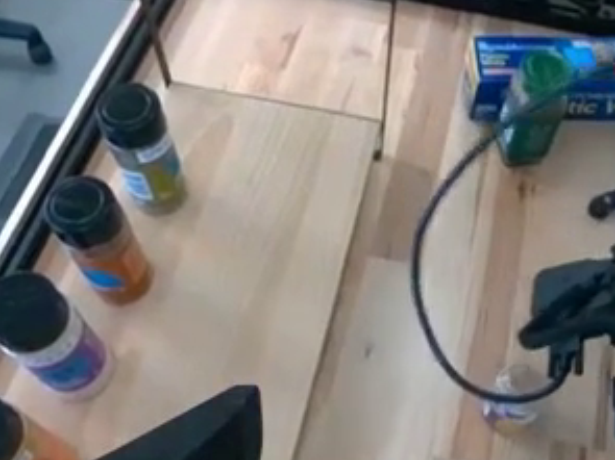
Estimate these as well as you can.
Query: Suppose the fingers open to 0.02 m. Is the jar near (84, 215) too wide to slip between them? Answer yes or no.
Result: yes
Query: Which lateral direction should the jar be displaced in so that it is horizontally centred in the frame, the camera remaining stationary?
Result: right
